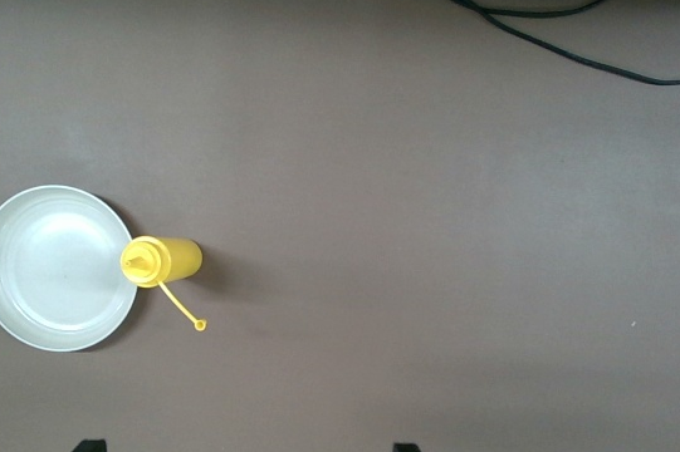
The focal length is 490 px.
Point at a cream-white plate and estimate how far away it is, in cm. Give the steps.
Pixel: (54, 288)
Endpoints: (45, 185), (64, 350)
Size in pixels = sqrt((64 - 45)^2 + (350 - 185)^2) = 166 px
True size ≈ 19.7 cm
Depth = focal length * true size / size in pixels = 490 * 19.7 / 166 = 58.2 cm
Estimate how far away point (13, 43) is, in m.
0.578
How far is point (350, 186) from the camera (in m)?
0.569
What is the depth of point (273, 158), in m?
0.571
